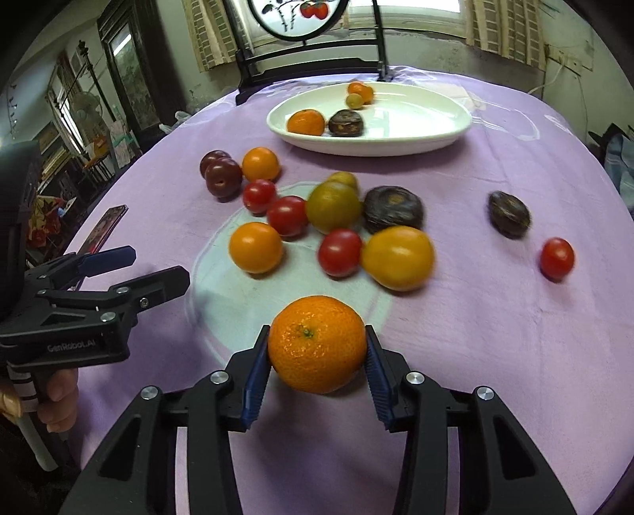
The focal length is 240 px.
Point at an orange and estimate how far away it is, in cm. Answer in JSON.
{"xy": [317, 349], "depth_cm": 9.0}
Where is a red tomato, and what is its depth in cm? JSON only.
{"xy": [340, 249], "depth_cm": 13.8}
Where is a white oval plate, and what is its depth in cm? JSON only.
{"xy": [406, 120], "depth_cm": 25.8}
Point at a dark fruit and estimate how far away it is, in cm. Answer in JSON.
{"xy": [388, 206], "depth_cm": 15.4}
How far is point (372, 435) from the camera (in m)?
0.097
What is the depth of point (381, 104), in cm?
29.9
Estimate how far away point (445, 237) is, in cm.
15.6
